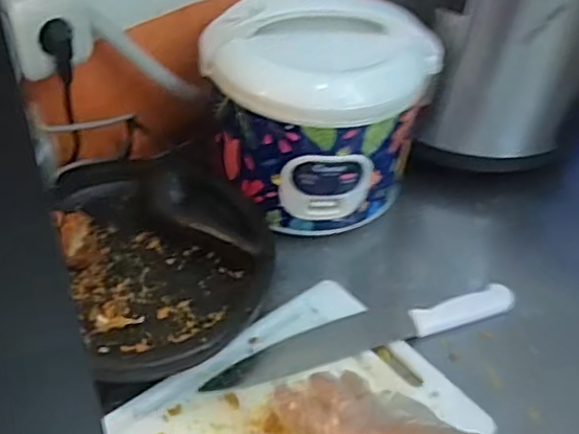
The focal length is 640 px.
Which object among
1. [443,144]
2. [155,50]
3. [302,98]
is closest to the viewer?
[302,98]

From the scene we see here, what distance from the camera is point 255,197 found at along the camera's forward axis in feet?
2.447

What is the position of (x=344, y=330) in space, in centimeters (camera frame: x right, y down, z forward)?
(6.0, 12.5, 69.8)

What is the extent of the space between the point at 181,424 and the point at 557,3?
634mm

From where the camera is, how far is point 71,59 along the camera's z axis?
63.5 centimetres

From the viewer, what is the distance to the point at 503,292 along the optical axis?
75.1cm

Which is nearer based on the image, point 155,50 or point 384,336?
point 384,336

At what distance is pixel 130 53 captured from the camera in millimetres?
707

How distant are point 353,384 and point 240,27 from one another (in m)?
0.395

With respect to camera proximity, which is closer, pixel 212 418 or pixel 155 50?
pixel 212 418

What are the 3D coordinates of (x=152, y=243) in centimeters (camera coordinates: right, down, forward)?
(-15.3, 3.0, 71.7)

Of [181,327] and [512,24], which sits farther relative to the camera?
[512,24]

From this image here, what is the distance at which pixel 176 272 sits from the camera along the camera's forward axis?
696 mm

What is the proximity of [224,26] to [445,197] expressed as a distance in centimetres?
41.9

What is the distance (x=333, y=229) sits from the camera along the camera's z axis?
78.2cm

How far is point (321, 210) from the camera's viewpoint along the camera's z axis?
75.9 centimetres

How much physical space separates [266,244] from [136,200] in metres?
0.160

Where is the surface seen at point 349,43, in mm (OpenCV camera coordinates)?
(67, -195, 730)

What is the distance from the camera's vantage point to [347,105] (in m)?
0.713

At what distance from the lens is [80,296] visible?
657 millimetres

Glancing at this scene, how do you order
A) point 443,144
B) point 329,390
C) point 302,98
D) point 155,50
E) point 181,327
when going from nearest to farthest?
point 329,390 → point 181,327 → point 302,98 → point 155,50 → point 443,144

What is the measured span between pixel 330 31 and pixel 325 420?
16.88 inches

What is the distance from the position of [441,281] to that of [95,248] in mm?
511
